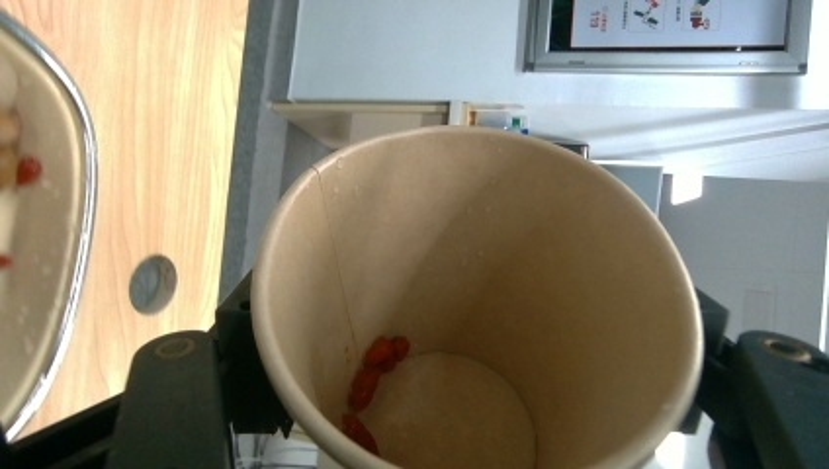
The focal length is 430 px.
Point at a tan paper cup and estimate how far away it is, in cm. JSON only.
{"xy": [456, 239], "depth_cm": 11.8}
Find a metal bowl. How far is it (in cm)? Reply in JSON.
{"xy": [49, 231], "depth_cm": 14.9}
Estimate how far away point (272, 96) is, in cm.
156.1
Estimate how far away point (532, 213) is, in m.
0.101
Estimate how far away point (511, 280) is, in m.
0.119
